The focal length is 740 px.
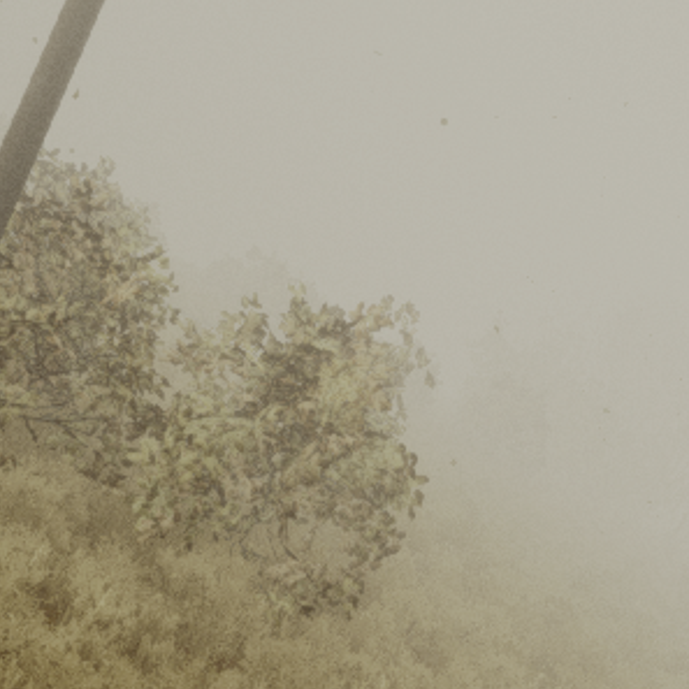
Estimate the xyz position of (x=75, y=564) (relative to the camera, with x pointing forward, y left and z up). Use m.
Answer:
(5.45, 2.00, -1.68)

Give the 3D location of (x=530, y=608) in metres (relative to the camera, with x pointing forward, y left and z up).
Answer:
(10.77, -2.82, -4.05)

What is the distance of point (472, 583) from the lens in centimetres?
1025

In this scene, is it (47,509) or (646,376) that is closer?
(47,509)

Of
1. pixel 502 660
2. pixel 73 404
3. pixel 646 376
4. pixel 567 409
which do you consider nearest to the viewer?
pixel 502 660

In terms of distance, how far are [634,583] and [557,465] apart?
56.5 feet

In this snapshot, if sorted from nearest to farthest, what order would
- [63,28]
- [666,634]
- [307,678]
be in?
[307,678] < [63,28] < [666,634]

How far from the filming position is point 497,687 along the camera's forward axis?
7270 millimetres

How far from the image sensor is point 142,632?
17.7ft

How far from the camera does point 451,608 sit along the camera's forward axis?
9.06 meters

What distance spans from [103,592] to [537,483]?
23.7 meters

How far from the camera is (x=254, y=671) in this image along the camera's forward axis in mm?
5373

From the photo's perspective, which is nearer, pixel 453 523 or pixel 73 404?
pixel 73 404

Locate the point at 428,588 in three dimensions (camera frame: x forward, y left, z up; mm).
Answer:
(9241, -1092, -3186)

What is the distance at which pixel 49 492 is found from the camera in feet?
19.3

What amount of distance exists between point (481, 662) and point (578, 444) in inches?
1138

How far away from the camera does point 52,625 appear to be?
4815 millimetres

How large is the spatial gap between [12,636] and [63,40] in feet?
15.4

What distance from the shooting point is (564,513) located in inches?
884

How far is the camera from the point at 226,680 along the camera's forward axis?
4.84 m

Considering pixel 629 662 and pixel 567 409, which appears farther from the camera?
pixel 567 409
